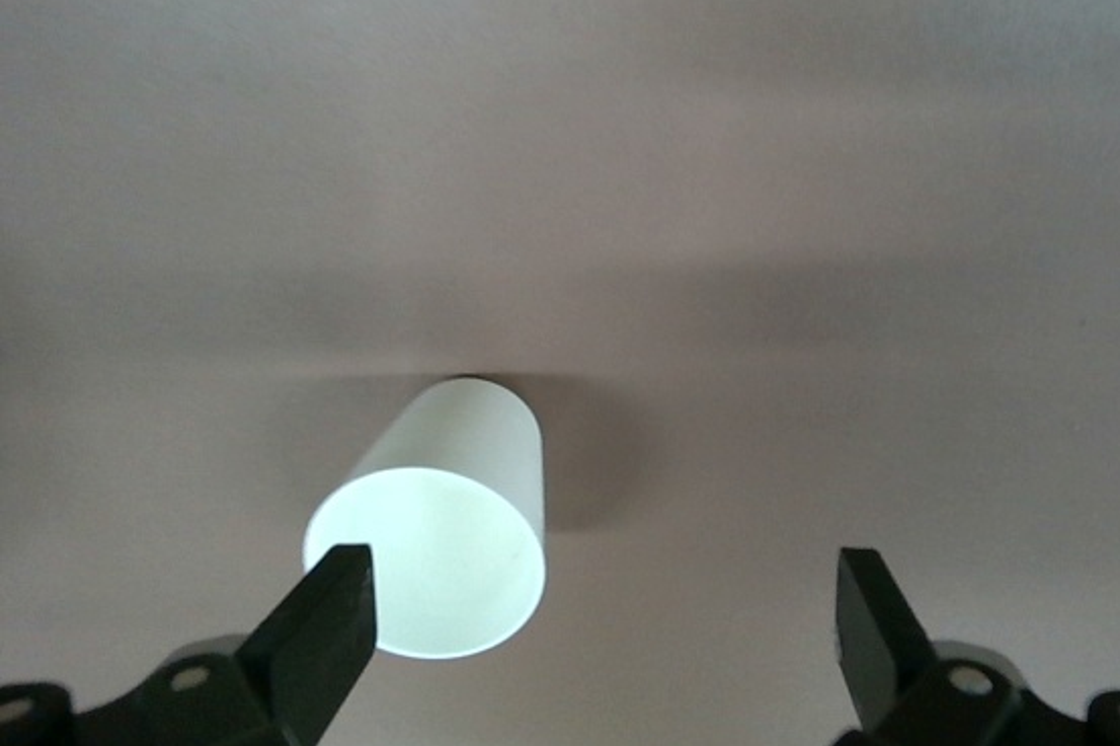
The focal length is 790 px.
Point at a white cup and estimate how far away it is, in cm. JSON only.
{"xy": [470, 572], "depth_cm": 26.4}
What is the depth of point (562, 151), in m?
0.290
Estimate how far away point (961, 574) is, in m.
0.367
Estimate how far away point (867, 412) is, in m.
0.333
